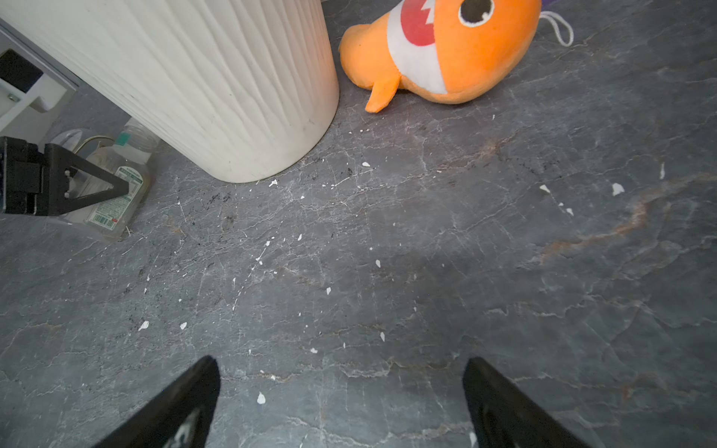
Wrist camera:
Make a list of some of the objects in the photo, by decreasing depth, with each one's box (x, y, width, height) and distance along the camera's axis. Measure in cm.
1. white ribbed bin: [0, 0, 338, 182]; 20.9 cm
2. orange shark plush toy: [339, 0, 202, 113]; 20.5 cm

